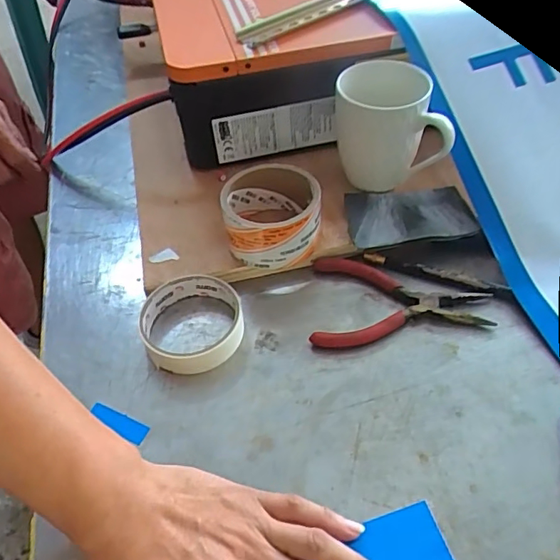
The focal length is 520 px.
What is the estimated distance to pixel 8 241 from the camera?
2.829ft

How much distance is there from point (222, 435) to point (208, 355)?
0.061 m

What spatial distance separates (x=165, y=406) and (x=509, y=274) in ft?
0.978

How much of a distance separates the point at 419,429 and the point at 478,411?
46mm

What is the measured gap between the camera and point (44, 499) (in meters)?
0.284

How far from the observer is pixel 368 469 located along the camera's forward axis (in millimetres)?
357

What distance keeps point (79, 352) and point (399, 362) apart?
0.262 metres

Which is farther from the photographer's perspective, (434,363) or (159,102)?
(159,102)

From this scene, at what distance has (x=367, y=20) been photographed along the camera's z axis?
50.4 centimetres

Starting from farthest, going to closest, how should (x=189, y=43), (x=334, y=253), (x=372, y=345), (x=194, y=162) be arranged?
1. (x=189, y=43)
2. (x=194, y=162)
3. (x=334, y=253)
4. (x=372, y=345)

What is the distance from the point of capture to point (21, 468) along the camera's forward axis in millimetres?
280

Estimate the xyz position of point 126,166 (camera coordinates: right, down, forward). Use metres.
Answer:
(-0.172, -0.127, 0.584)

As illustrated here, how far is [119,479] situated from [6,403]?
77 mm

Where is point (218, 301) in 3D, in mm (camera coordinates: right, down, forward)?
(-55, 19, 468)

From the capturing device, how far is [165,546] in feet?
0.957

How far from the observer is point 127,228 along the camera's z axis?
530 millimetres

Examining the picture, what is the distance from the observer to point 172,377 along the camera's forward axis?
0.415 meters

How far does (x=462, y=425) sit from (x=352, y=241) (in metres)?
0.179

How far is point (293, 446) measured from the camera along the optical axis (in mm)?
371

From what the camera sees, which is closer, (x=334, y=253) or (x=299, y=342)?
(x=299, y=342)

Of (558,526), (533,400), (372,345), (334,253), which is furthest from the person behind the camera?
(334,253)

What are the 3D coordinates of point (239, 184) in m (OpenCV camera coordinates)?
(-0.036, -0.084, 0.464)

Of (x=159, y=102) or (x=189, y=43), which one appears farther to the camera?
(x=189, y=43)
